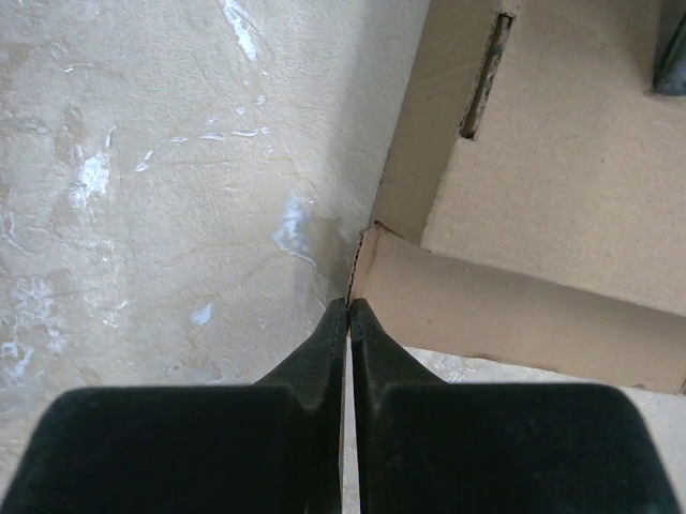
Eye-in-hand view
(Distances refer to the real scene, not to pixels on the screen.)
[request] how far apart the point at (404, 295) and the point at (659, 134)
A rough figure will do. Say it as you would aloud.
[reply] ten centimetres
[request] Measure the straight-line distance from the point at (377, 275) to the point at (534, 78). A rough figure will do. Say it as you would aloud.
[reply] nine centimetres
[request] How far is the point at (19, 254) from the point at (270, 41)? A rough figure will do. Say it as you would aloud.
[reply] eleven centimetres
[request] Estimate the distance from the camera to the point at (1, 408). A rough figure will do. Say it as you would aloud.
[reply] fifteen centimetres
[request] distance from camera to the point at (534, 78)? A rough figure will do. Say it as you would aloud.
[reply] ten centimetres
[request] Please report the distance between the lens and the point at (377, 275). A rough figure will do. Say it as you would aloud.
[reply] sixteen centimetres
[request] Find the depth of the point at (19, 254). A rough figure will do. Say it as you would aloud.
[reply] fourteen centimetres
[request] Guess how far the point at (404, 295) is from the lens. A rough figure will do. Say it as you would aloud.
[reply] seventeen centimetres
